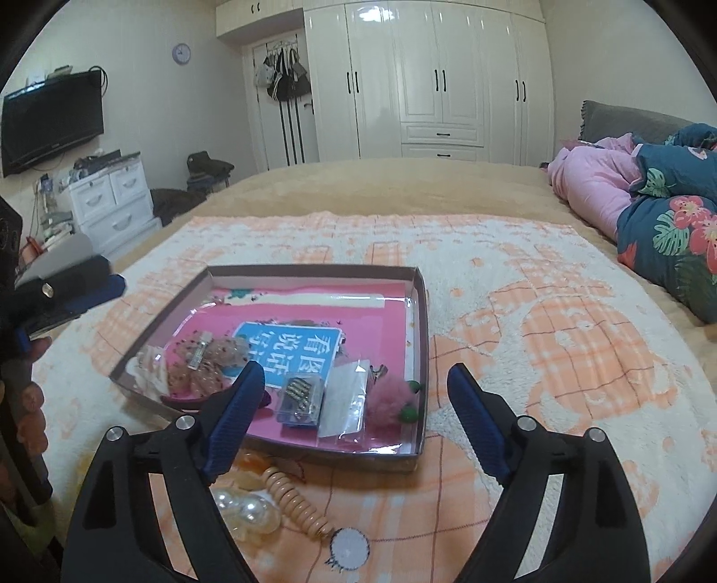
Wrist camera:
Query: Is the gap between the camera and the spot at pixel (x=198, y=290) smaller than 16 cm? Yes or no?
Result: No
Query: Is the gap between the camera and the spot at pixel (x=334, y=459) smaller than 7 cm? Yes or no?
Result: No
Query: Is the gap between the camera and the spot at pixel (x=477, y=100) smaller than 400 cm? Yes or no?
Result: Yes
Query: Is the gap between the camera and the spot at pixel (x=202, y=166) smaller than 350 cm? Yes or no?
Result: Yes
